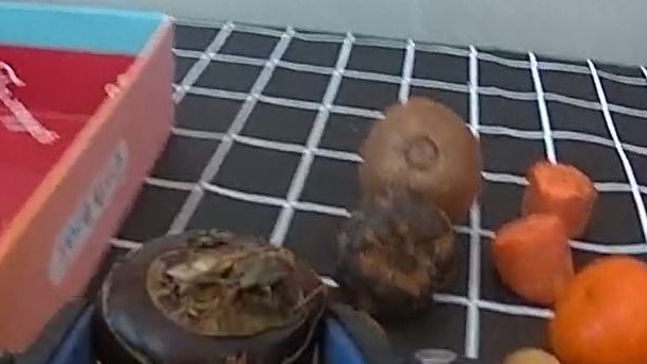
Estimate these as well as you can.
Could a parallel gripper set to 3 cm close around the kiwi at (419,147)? nope
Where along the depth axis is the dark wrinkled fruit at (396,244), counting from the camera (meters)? Depth: 0.267 m.
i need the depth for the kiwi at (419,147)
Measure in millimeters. Estimated at 286 mm.
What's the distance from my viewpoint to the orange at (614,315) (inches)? Somewhere near 8.8 in.
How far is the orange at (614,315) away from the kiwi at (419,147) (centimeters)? Looks like 9.7 cm.
